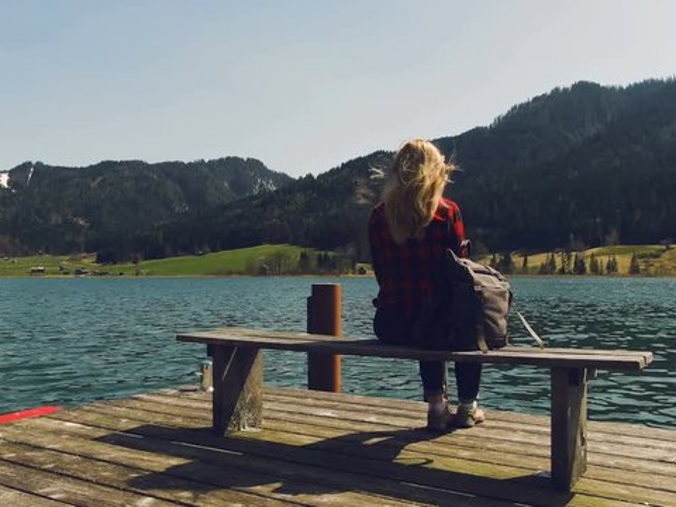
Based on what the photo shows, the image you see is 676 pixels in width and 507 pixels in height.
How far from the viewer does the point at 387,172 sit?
745 cm

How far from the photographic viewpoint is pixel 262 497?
596 centimetres

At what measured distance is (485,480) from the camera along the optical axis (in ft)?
21.2

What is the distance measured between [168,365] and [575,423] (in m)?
25.3

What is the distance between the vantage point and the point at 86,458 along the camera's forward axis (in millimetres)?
7206

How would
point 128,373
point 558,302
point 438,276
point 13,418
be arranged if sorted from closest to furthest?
point 438,276 < point 13,418 < point 128,373 < point 558,302

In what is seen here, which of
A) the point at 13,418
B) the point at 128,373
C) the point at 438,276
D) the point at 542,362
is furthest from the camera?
the point at 128,373

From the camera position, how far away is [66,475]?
6.59 m

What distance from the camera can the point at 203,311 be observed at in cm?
6685

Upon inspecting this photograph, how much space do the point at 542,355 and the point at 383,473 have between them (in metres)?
1.92

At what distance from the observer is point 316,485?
6.31 m

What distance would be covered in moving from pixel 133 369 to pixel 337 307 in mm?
18273

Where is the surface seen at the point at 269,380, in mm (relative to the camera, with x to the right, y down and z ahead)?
(-2590, 4828, 25940)

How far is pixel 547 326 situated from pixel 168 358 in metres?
29.6

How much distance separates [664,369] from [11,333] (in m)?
39.4

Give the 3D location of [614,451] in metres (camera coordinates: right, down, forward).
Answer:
(3.02, 2.17, 7.66)

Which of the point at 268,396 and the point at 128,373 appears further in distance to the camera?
the point at 128,373

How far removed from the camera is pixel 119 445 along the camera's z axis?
7785mm

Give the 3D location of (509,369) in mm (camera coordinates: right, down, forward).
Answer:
(7216, 4912, 29403)

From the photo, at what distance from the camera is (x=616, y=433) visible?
8537 mm

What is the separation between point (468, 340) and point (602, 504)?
5.85ft

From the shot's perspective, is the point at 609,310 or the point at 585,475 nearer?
the point at 585,475

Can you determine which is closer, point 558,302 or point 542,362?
point 542,362
